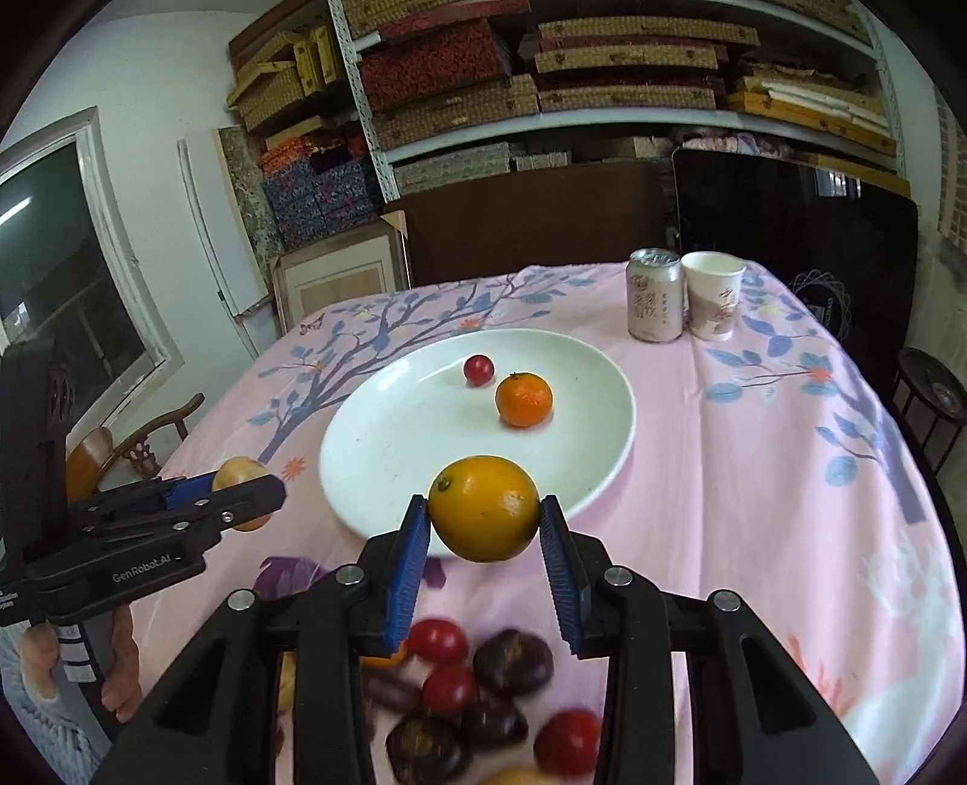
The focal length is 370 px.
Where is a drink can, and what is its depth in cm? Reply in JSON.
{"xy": [654, 294], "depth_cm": 33.7}
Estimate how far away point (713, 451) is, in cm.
24.3
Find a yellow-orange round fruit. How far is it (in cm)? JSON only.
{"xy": [484, 508], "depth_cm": 11.6}
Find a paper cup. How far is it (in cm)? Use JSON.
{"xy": [714, 294], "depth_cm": 31.2}
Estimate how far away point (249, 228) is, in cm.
119.0
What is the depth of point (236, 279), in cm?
119.1
